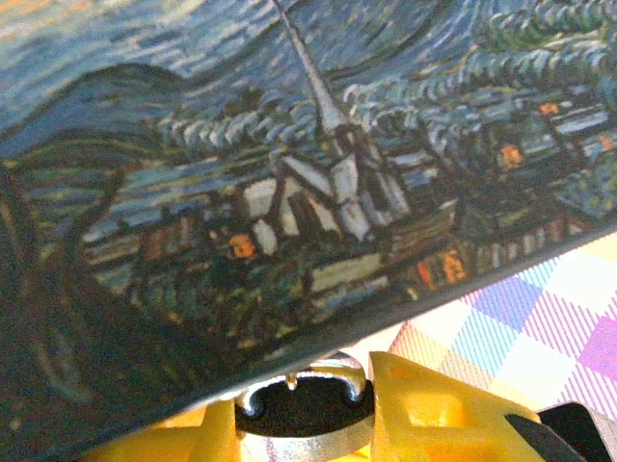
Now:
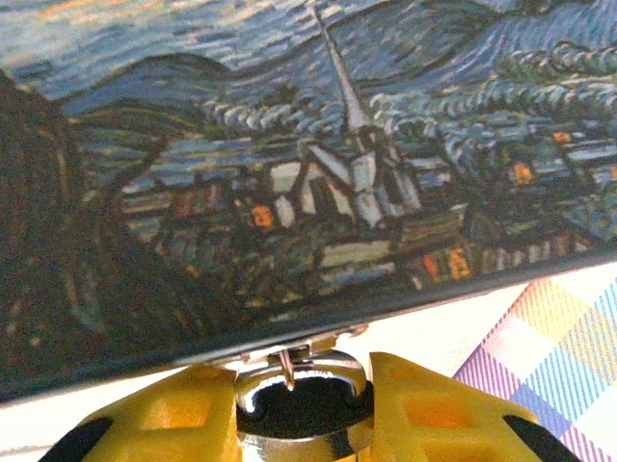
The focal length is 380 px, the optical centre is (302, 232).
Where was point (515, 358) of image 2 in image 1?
hidden
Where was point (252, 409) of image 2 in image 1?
moved
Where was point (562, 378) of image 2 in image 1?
hidden
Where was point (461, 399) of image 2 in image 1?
on the gripper
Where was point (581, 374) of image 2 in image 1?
hidden
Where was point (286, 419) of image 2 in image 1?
moved
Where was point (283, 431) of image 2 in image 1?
moved
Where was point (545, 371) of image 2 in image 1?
hidden
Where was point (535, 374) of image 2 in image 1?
hidden
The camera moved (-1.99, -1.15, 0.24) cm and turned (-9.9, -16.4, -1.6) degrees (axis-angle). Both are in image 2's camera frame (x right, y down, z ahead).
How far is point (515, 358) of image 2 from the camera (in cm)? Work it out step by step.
Same point in image 1: hidden, so can't triangulate
Estimated depth ≈ 68.2 cm
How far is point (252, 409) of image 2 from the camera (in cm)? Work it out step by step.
Same point in image 1: it moved, so can't triangulate
Estimated depth ≈ 7.2 cm
